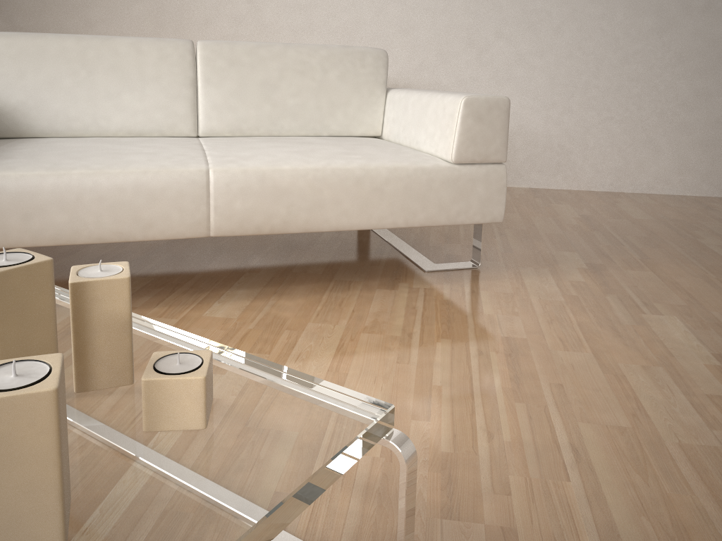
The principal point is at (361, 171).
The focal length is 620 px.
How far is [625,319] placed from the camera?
1652 mm

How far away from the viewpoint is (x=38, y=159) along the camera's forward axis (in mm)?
1575

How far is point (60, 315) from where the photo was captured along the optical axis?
0.95 metres

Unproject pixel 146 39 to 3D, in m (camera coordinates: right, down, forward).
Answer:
(-0.75, -0.47, 2.17)

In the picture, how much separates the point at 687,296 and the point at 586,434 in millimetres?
934

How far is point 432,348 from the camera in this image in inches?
56.9

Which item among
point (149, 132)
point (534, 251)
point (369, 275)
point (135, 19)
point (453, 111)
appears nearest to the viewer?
point (453, 111)

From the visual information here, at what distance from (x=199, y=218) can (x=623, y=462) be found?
111 centimetres

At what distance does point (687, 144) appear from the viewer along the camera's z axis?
136 inches

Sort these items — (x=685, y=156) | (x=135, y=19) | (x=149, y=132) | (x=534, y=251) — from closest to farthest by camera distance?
(x=149, y=132) → (x=534, y=251) → (x=685, y=156) → (x=135, y=19)

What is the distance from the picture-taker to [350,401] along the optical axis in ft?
2.37

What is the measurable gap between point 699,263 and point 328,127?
1.41 m

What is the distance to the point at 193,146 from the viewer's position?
187cm

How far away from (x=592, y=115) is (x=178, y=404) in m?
3.28

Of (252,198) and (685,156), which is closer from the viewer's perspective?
(252,198)

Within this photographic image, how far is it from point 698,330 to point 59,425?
158 centimetres

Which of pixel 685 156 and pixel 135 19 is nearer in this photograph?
pixel 685 156

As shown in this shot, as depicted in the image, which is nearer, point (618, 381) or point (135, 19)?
point (618, 381)

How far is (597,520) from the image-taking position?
0.89 m

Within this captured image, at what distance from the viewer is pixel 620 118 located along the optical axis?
349 centimetres

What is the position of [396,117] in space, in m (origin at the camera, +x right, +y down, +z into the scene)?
(0.13, -0.20, 2.25)

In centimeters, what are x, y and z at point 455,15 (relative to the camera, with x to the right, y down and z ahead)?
(54, -89, 353)

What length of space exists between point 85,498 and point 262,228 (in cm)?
114
